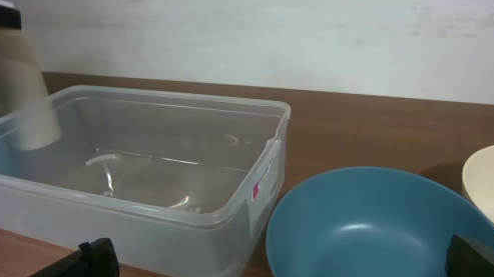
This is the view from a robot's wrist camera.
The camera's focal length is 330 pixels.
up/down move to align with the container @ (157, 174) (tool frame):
0.150 m down
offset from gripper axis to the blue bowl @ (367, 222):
0.089 m to the right and 0.134 m down
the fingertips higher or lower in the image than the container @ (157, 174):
Lower
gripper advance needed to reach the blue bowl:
0.179 m
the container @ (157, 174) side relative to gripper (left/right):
Left
